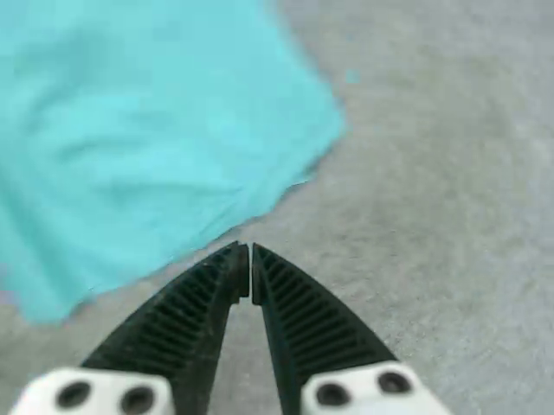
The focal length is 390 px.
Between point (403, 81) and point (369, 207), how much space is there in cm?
8.2

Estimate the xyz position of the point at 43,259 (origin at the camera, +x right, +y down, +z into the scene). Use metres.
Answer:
(-0.124, 0.031, 0.214)

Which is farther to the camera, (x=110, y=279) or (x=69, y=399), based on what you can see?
(x=110, y=279)

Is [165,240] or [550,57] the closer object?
[165,240]

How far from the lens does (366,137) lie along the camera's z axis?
24.9cm

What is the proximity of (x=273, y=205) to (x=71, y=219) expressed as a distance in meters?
0.113

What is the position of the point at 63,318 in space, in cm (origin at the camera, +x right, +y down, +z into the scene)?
(-11.9, 6.7, 22.6)

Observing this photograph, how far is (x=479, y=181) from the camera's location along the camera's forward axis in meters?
0.284

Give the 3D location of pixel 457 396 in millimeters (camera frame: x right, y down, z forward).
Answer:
(159, 167, 338)

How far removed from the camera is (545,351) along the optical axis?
35.6cm

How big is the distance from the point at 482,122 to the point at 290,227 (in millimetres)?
152

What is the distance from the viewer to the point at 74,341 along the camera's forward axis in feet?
0.758

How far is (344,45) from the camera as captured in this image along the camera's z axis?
0.230 m

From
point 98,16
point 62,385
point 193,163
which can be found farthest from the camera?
point 193,163

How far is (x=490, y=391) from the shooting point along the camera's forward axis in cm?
34.8

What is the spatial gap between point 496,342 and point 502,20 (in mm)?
253

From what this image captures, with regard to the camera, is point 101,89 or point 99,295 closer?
point 101,89

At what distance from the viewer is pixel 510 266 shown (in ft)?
1.034

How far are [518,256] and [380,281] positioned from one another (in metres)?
0.125

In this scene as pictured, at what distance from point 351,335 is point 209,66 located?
0.168 meters

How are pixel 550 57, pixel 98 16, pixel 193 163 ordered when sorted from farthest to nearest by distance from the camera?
pixel 550 57
pixel 193 163
pixel 98 16

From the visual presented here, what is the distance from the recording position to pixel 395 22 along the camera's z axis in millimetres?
236

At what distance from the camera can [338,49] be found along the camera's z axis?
0.230 m
